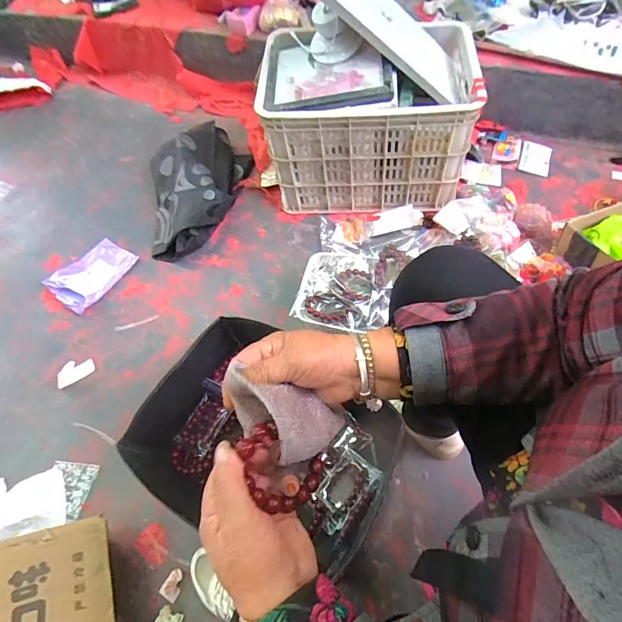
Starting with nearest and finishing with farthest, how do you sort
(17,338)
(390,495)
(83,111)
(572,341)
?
(572,341), (390,495), (17,338), (83,111)

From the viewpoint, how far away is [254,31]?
1.333m

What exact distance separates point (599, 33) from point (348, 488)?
1.425 metres

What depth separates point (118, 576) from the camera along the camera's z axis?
0.719m

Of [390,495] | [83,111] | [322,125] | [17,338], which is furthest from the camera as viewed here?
[83,111]

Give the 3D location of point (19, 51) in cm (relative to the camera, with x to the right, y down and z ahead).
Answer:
(-130.0, -116.0, 190.3)

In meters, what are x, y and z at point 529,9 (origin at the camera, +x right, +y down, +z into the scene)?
(0.660, -0.898, 1.139)

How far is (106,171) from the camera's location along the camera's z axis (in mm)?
1359

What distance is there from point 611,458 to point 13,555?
763mm

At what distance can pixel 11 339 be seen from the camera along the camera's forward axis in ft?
3.375

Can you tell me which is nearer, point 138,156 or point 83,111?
point 138,156

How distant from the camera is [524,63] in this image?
1085mm

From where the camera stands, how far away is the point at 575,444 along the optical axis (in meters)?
0.222

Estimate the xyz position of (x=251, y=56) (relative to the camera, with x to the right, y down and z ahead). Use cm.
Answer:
(-19.4, -86.5, 137.5)

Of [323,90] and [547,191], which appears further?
[547,191]

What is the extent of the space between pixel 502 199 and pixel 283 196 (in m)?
0.593

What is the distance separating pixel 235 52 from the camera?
1390 millimetres

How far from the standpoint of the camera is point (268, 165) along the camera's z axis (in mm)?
1214

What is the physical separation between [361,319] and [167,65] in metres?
1.362

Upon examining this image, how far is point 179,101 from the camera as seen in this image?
159.0 centimetres

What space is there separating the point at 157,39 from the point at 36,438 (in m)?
1.371

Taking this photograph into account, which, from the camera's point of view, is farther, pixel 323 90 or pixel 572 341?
pixel 323 90

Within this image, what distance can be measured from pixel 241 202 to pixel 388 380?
3.214ft
